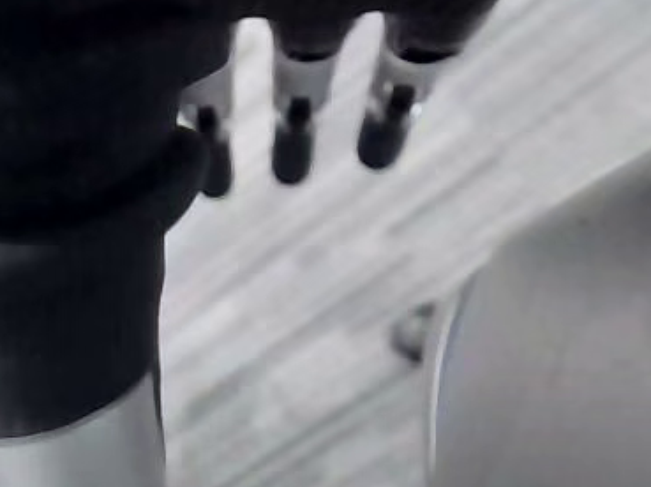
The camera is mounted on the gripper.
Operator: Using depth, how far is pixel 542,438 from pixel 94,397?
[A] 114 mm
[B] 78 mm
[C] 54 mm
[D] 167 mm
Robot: B
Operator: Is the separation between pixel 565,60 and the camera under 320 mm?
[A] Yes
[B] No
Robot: B
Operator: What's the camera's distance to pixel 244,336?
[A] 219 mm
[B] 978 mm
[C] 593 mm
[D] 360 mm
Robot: C
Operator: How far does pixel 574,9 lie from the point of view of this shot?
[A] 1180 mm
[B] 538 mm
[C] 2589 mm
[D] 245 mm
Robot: B
